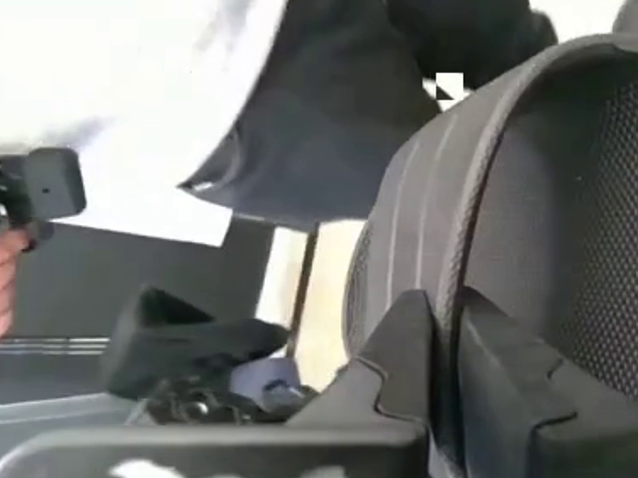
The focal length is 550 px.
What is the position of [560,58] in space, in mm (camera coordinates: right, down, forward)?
(49, -37, 106)

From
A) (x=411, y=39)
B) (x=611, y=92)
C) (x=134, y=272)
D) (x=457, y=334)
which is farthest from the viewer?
(x=134, y=272)

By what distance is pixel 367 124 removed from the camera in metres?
0.587

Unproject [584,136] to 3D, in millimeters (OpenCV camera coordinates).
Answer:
(77, -30, 151)

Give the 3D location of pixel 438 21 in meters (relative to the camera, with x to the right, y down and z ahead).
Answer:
(0.143, -0.261, 0.636)

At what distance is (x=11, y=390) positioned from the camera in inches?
62.93

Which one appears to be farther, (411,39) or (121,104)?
(411,39)

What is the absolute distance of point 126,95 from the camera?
0.503m

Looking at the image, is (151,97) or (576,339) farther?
(151,97)

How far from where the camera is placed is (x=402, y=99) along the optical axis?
600mm

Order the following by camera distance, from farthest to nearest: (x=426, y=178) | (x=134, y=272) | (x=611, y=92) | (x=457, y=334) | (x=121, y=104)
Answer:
(x=134, y=272), (x=121, y=104), (x=611, y=92), (x=426, y=178), (x=457, y=334)

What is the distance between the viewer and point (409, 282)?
107 millimetres

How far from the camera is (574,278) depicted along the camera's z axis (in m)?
0.156

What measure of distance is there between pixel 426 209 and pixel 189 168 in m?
0.489

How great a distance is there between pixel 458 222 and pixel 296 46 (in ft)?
1.578

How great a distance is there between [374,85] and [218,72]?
166 mm

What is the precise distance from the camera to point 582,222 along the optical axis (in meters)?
0.155

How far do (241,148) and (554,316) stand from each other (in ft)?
1.497

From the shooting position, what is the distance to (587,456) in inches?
1.76

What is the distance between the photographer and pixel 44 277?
1.773 metres

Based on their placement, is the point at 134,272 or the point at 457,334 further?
the point at 134,272

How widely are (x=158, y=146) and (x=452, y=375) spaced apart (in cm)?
50.4

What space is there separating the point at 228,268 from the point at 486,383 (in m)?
1.972
